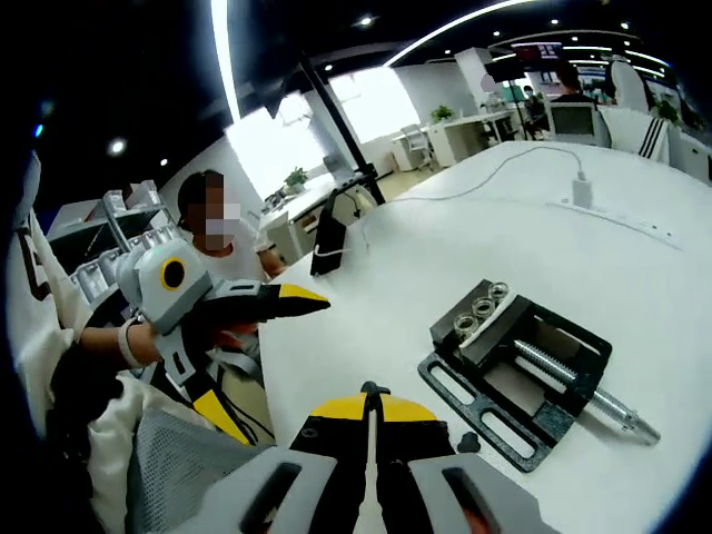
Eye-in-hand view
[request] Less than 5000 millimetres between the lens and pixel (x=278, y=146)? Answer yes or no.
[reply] Yes
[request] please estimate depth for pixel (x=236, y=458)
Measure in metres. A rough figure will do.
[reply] Approximately 0.17 metres
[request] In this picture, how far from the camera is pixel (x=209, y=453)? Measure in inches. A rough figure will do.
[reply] Approximately 6 inches
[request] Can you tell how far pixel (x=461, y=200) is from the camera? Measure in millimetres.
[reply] Approximately 490 millimetres
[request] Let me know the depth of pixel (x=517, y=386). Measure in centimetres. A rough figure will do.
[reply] Approximately 14 centimetres
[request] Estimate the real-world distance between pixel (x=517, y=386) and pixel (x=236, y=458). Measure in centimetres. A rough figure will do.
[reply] Approximately 28 centimetres
